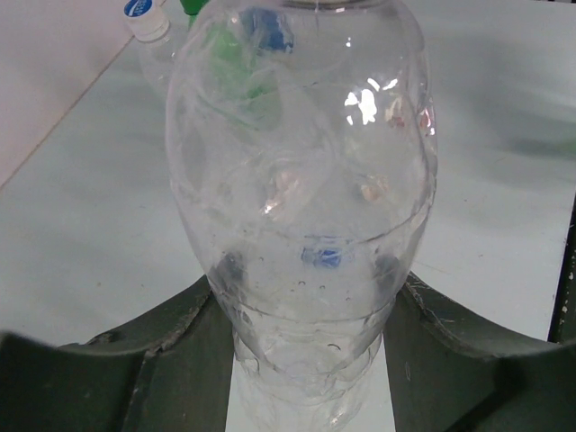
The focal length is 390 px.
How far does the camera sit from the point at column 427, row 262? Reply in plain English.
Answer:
The estimated depth of the point at column 427, row 262 from the camera is 37.6 centimeters.
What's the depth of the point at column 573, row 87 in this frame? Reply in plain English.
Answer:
The depth at the point at column 573, row 87 is 42.8 centimeters.
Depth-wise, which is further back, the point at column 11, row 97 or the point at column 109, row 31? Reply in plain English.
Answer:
Of the point at column 11, row 97 and the point at column 109, row 31, the one sitting further away is the point at column 109, row 31.
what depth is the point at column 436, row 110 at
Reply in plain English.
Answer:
From where the picture was taken, the point at column 436, row 110 is about 46.3 centimeters away.
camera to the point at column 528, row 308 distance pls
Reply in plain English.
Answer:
In this image, the depth of the point at column 528, row 308 is roughly 33.2 centimeters.
